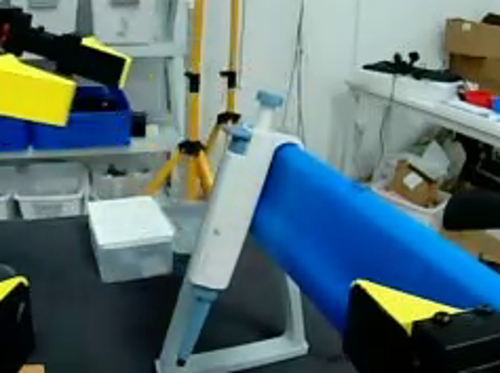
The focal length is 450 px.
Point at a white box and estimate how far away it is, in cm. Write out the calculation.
Position in the image: (129, 228)
Edge pixels: (94, 243), (173, 233)
Span in the image = sqrt((173 - 94)^2 + (243 - 233)^2) = 80 px
True span ≈ 10.6 cm
Depth = focal length * true span / span in the image = 450 * 10.6 / 80 = 59.6 cm
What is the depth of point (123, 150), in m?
1.861
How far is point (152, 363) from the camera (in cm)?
42.5
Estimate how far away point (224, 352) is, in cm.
42.7
